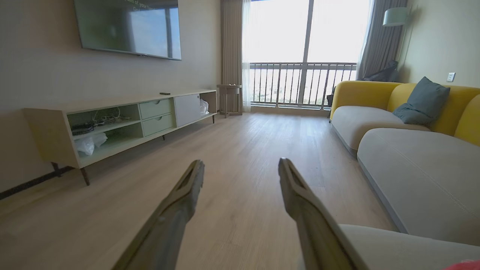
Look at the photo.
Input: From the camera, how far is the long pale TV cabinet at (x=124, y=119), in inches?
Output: 58.1 in
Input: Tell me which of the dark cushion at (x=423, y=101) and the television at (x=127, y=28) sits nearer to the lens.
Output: the dark cushion
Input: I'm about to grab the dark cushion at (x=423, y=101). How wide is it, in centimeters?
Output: 33.4 cm
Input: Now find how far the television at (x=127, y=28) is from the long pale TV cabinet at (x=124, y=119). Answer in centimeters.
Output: 80.0 cm
